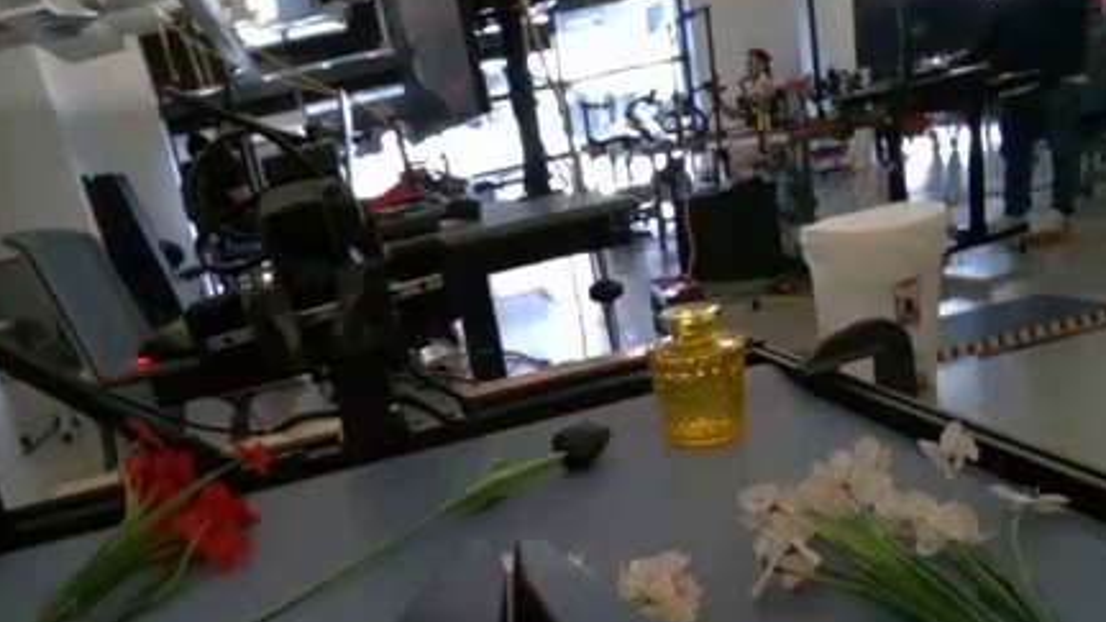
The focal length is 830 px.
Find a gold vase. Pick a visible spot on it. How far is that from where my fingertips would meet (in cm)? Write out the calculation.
Where the fingertips would meet: pixel (513, 573), depth ≈ 10.9 cm
Gold vase: pixel (695, 362), depth ≈ 62.3 cm
Forward = object depth − fingertip depth = 62.3 − 10.9 = 51.4 cm
Right of the fingertips ≈ 18.6 cm
Down from the fingertips ≈ -7.1 cm
Distance = √(forward² + right² + down²) = √(51.4² + 18.6² + (-7.1)²) = 55.1 cm
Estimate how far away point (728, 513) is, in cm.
52.5
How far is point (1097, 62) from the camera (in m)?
3.96
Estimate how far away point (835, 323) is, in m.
3.00
